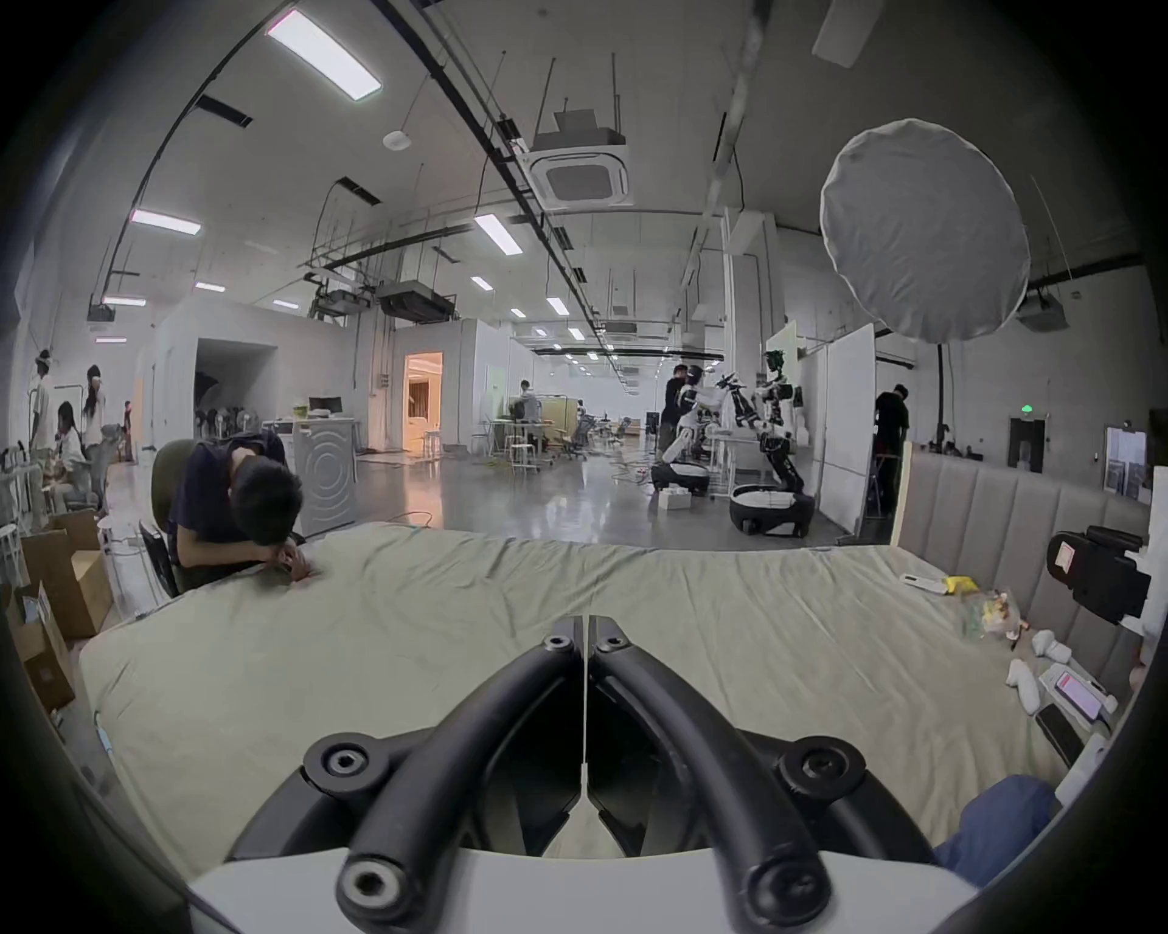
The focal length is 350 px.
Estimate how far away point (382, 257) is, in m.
5.679
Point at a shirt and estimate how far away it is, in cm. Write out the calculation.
Position in the image: (671, 413)
Endpoints: (669, 423), (677, 377)
Apparent span = √((677 - 669)² + (423 - 377)²) = 47 px
Real span ≈ 61.9 cm
Distance from the camera = focal length · real span / apparent span = 350 · 61.9 / 47 = 461.0 cm
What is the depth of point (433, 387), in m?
7.065
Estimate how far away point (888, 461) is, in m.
3.038
